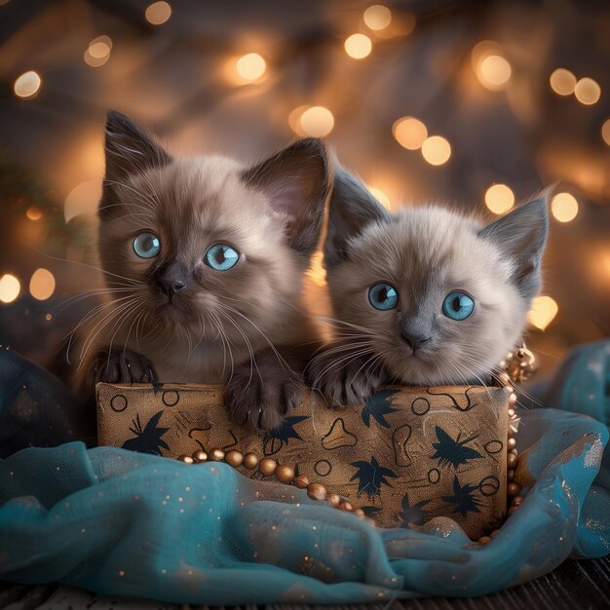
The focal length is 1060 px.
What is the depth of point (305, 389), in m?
0.412
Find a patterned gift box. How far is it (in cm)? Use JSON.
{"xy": [345, 444], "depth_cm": 41.3}
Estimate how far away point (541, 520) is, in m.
0.380
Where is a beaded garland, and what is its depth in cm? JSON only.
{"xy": [321, 493], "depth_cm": 40.9}
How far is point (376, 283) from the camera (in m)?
0.434
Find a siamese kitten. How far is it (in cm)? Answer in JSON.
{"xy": [206, 270], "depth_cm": 42.3}
